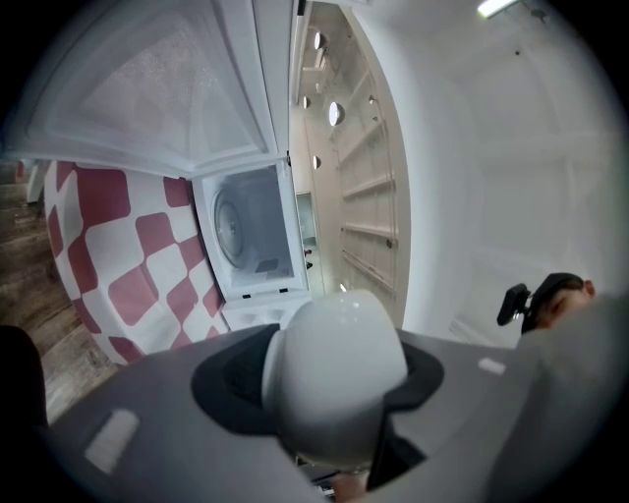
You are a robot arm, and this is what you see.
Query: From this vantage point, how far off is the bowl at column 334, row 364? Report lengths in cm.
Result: 7.0 cm
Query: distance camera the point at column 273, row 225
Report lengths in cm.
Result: 57.2 cm
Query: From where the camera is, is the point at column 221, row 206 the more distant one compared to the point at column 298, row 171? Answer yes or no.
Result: no
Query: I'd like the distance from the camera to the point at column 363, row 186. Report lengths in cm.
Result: 393.8 cm
